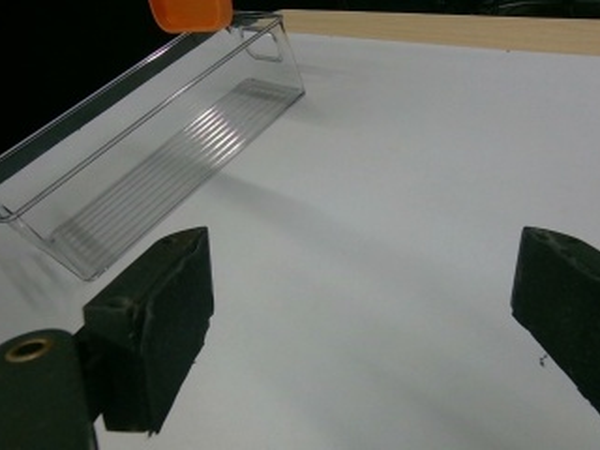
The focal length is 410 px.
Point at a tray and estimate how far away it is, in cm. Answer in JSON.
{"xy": [164, 145], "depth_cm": 39.1}
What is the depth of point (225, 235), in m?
0.288
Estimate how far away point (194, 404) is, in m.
0.211
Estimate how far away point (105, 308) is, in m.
0.063
